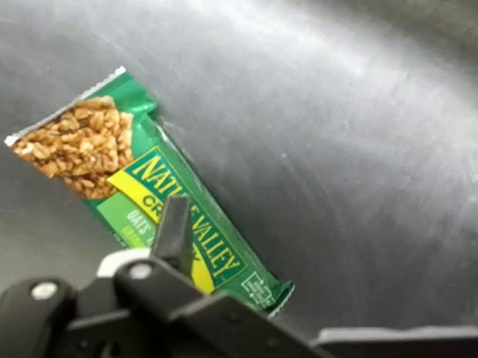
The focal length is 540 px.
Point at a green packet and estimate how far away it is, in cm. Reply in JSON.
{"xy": [99, 144], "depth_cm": 22.3}
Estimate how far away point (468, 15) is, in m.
0.232
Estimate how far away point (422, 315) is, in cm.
26.5
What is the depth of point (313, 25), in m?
0.233
